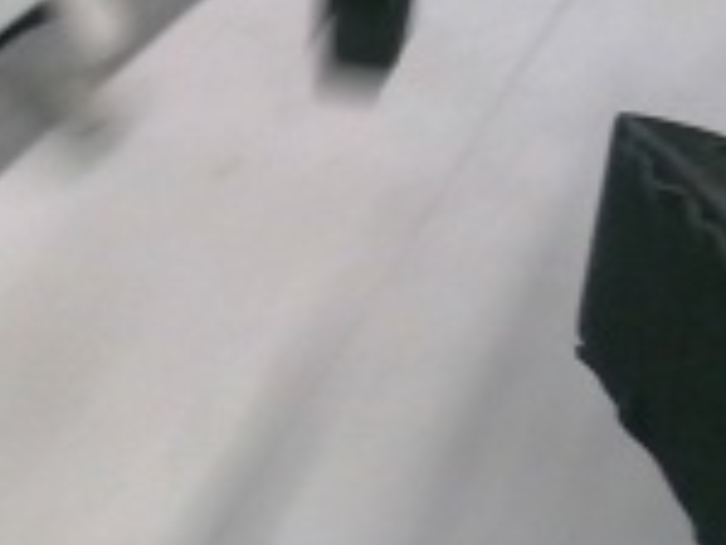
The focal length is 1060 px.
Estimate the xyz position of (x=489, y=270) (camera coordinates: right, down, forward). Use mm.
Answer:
(29, -1, 261)

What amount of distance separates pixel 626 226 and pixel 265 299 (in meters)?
0.13

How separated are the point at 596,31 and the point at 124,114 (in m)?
0.16

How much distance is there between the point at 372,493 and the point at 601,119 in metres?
0.15

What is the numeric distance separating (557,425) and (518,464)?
0.02 meters

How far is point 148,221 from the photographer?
0.23 meters

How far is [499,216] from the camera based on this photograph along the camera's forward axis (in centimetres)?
27.5

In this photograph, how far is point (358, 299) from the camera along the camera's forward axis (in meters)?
0.24

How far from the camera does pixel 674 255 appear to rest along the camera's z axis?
4.02 inches

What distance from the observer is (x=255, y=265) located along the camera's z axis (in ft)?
0.77

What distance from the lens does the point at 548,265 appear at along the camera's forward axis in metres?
0.27

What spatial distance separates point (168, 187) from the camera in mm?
239

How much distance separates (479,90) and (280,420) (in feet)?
0.43

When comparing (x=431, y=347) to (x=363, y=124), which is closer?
(x=431, y=347)

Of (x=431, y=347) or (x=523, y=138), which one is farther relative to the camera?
(x=523, y=138)

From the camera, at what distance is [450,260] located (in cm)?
25.9

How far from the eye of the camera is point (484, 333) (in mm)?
249

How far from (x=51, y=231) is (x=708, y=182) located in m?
0.15

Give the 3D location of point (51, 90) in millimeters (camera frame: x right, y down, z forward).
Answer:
(-71, -42, 235)

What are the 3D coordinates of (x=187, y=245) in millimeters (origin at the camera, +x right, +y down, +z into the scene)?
(-39, -6, 231)
